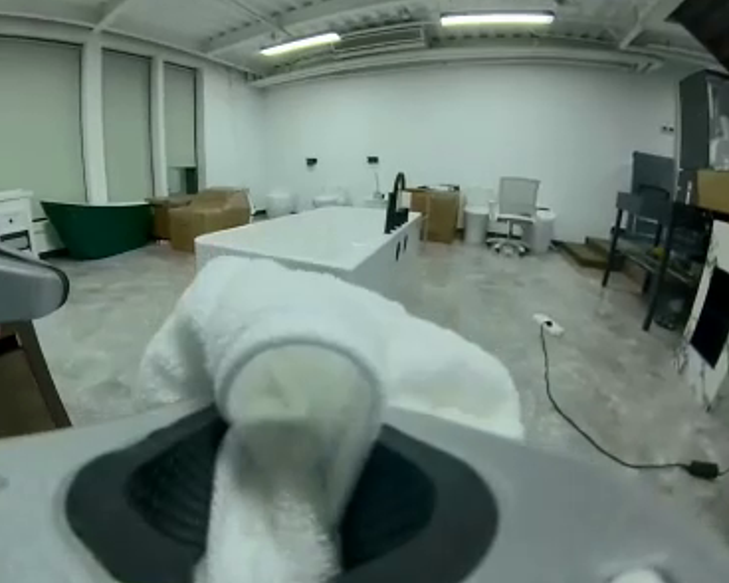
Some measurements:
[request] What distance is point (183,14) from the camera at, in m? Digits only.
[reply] 2.19
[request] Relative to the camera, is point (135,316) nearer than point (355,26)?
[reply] Yes
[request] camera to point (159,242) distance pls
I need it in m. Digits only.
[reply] 3.01
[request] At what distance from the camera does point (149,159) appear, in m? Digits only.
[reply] 3.11
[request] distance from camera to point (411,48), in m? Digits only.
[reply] 3.40
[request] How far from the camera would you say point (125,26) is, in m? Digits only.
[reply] 1.91
